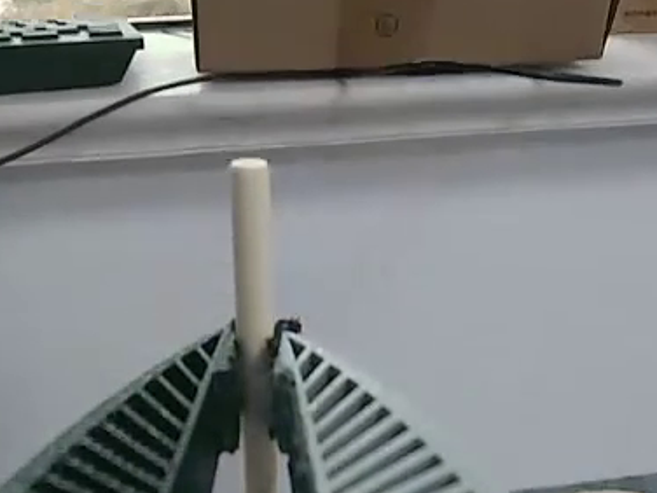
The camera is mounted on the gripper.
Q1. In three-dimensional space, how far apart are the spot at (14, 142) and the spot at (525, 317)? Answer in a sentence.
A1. The segment joining the spot at (14, 142) and the spot at (525, 317) has a length of 11.3 inches.

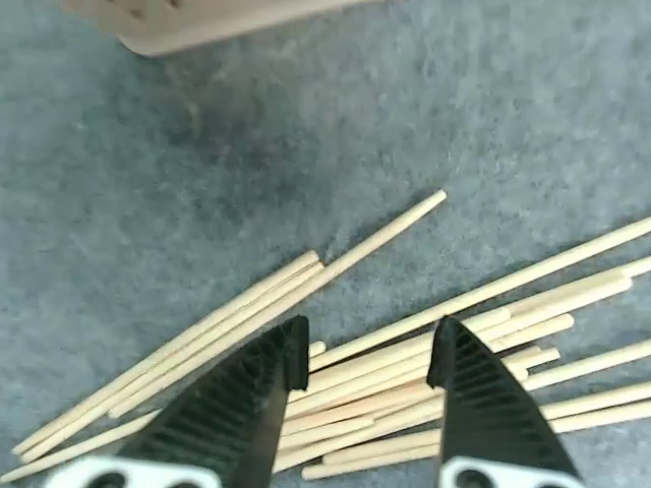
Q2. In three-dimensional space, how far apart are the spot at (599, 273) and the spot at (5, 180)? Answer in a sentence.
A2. The segment joining the spot at (599, 273) and the spot at (5, 180) has a length of 10.7 inches.

